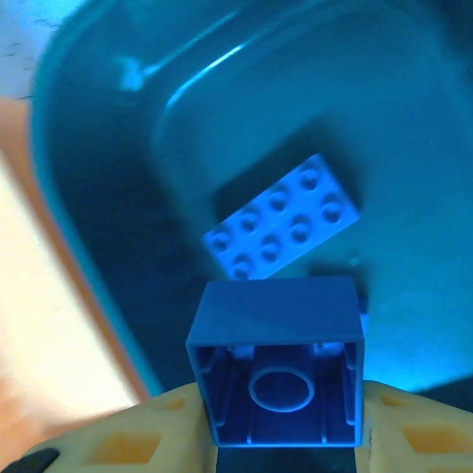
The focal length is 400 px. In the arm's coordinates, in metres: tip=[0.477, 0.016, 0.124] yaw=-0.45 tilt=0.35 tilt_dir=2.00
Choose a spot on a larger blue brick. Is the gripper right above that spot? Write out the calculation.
Larger blue brick: at (277, 345)
Going straight down, the gripper lands at: (283, 401)
Offset right in the picture ≈ 0.001 m
Offset up in the picture ≈ 0.019 m
Picture right, in the arm's axes = (cos(yaw), sin(yaw)) = (cos(-0.45), sin(-0.45)) = (0.900, -0.435)
Picture up, in the arm's axes = (-sin(yaw), cos(yaw)) = (0.435, 0.900)
Move = offset right · picture right + offset up · picture up = 0.001 · (0.900, -0.435) + 0.019 · (0.435, 0.900) = (0.009, 0.017) m
Goal = tip + move = (0.477, 0.016) + (0.009, 0.017) = (0.486, 0.033) m
Length of the move = √(0.009² + 0.017²) = 0.019 m
Lined up (within 0.02 m)? 0.019 < 0.02, so yes
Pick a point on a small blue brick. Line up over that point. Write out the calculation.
Small blue brick: at (307, 207)
Going straight down, the gripper lands at: (283, 401)
Offset right in the picture ≈ -0.013 m, ignoring height (the point only appears right of the landing spot because of the viewpoint)
Offset up in the picture ≈ 0.035 m
Picture right, in the arm's axes = (cos(yaw), sin(yaw)) = (cos(-0.45), sin(-0.45)) = (0.900, -0.435)
Picture up, in the arm's axes = (-sin(yaw), cos(yaw)) = (0.435, 0.900)
Move = offset right · picture right + offset up · picture up = -0.013 · (0.900, -0.435) + 0.035 · (0.435, 0.900) = (0.004, 0.037) m
Goal = tip + move = (0.477, 0.016) + (0.004, 0.037) = (0.481, 0.053) m
Length of the move = √(0.004² + 0.037²) = 0.037 m
Already lined up (within 0.02 m)? 0.037 ≥ 0.02, so no
